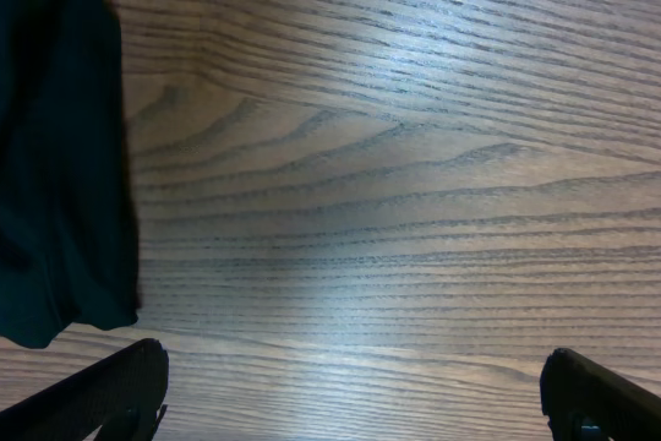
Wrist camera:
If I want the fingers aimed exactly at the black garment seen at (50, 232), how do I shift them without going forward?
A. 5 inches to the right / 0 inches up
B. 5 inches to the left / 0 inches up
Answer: B.
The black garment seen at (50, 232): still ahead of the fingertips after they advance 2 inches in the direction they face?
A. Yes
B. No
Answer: A.
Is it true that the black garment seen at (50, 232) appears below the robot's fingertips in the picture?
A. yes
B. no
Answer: B.
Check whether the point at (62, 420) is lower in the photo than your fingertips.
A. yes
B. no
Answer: A.
